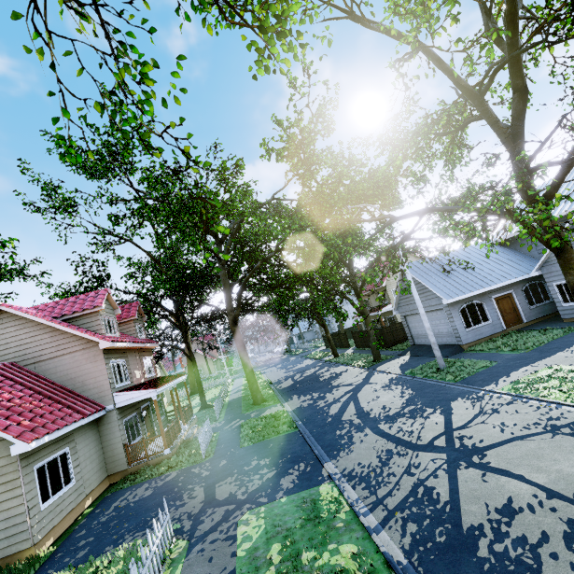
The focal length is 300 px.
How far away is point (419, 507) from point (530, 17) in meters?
14.9

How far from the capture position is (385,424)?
11.4 m

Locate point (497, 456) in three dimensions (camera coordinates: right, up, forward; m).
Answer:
(5.18, -4.18, 7.32)

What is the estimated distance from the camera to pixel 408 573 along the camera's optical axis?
4.98 meters

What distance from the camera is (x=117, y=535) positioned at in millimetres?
8666

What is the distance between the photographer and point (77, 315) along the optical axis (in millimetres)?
15062

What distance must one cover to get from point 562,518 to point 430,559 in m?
2.36

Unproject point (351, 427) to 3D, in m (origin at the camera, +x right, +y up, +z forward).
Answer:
(2.63, -5.74, 12.16)

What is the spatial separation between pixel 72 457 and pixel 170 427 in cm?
480

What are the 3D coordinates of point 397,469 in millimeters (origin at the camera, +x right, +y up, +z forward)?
(3011, -4992, 8135)

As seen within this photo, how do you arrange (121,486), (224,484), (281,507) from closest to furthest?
(281,507) < (224,484) < (121,486)

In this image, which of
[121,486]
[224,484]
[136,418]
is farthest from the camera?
[136,418]

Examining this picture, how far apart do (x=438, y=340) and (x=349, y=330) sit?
99.2ft

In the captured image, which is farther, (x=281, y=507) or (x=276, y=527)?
(x=281, y=507)

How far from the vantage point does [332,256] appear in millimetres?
10230

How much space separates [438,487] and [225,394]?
25849mm

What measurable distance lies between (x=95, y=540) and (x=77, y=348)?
863 centimetres

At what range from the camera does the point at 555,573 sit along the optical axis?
4.27m

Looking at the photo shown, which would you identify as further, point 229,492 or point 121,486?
point 121,486

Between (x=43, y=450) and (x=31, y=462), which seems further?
(x=43, y=450)

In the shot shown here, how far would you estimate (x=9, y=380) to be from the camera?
12.3m

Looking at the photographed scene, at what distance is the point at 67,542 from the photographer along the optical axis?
9059 mm

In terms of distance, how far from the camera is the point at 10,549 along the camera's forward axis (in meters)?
8.68
